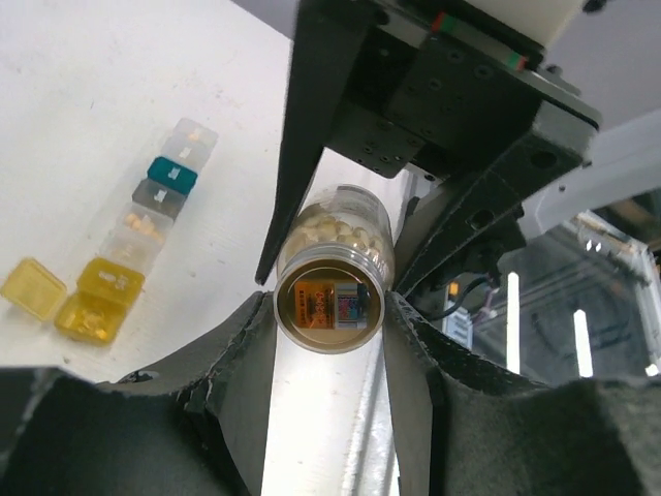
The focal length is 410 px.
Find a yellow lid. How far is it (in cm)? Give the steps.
Location: (31, 286)
Edges: (10, 272), (60, 304)
Size in the image = √((60 − 10)² + (304 − 272)²) = 59 px
True size ≈ 3.9 cm
Depth = focal length × true size / size in the image = 410 × 3.9 / 59 = 27.1 cm
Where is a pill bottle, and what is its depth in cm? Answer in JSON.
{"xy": [336, 260], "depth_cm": 13.9}
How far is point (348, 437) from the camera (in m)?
0.352
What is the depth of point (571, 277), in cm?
63.6
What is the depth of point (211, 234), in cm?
38.1
